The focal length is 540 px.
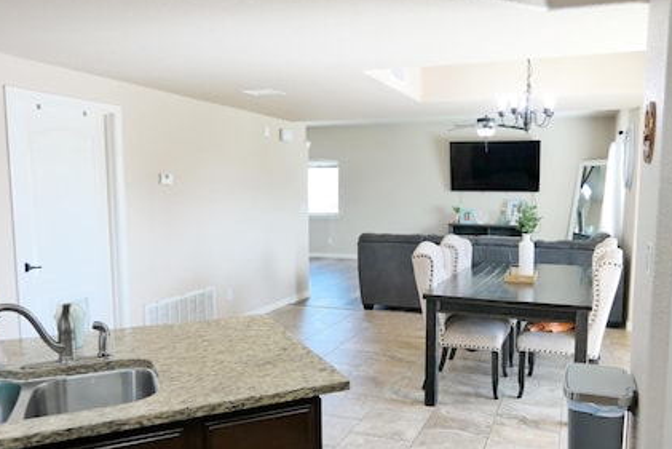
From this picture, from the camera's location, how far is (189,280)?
516cm

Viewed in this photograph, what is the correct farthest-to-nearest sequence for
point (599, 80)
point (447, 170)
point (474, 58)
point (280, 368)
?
point (447, 170), point (599, 80), point (474, 58), point (280, 368)

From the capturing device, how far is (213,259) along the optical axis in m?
5.47

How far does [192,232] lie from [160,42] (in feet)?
7.69

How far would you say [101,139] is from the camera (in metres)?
4.30

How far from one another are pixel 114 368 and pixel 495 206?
789 centimetres

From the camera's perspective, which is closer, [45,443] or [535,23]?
[45,443]

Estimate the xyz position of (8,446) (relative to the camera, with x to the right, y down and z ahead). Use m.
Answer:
(-0.75, 0.52, 1.31)

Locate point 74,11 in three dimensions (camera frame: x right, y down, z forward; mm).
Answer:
(-1197, -977, 2657)

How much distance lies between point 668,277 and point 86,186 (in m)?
3.84

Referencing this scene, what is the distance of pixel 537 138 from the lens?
8545 mm

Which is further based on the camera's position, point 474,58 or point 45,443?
point 474,58

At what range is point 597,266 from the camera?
10.5ft

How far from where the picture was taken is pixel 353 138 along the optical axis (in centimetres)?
1001

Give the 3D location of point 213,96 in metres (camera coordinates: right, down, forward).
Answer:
(-1.08, -1.14, 5.00)

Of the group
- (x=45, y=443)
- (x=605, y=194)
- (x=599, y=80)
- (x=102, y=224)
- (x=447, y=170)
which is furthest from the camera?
(x=447, y=170)

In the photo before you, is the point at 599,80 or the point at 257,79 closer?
the point at 257,79

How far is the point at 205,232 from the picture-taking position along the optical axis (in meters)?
5.35

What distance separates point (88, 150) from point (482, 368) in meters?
3.44

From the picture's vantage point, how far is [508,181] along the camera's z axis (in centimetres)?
868

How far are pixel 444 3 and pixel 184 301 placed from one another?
11.9 ft

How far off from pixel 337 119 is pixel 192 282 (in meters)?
2.98

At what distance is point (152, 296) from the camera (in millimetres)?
4746
